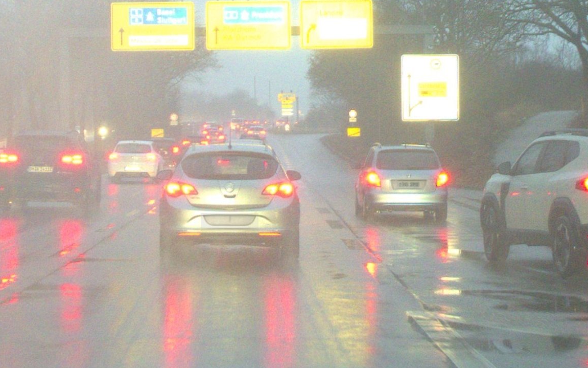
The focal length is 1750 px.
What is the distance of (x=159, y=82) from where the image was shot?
72733 millimetres

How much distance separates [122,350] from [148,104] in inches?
402

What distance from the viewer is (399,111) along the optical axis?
7306 cm

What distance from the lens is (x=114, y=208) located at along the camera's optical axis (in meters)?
72.7

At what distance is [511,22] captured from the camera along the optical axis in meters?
72.6

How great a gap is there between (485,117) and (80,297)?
18392 mm

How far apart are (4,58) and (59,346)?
39.6ft

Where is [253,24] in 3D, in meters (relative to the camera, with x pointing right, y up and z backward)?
(-1.69, 6.59, -72.73)

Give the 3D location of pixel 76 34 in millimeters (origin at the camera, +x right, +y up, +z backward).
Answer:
(-9025, 6132, -72360)

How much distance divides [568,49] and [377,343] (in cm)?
1439

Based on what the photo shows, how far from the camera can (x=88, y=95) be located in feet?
238

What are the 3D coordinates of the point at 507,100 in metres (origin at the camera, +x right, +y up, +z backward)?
(8.86, 3.43, -72.82)

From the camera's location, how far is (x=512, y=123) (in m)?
72.8

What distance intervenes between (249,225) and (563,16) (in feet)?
174

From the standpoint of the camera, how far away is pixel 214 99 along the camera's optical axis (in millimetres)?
72893

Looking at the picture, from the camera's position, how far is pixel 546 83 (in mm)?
72294

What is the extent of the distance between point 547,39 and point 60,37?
20123mm

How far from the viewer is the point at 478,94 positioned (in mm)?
72936
